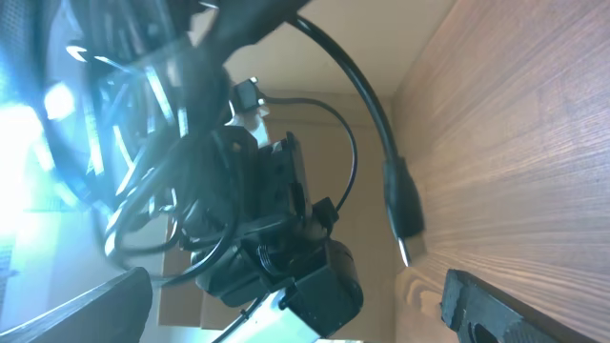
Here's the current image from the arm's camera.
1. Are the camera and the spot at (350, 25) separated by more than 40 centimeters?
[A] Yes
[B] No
A
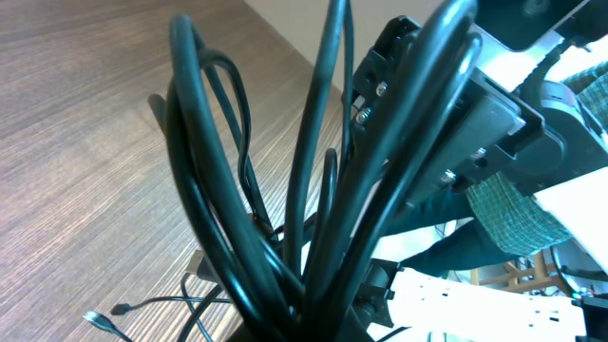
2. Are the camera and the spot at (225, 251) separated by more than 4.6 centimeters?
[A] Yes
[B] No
A
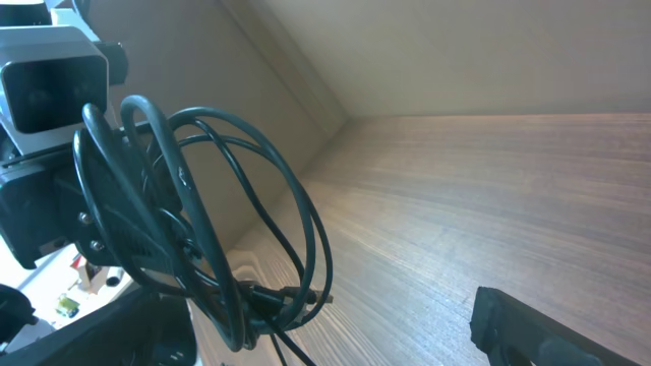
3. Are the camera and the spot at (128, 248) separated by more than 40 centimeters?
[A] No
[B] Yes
A
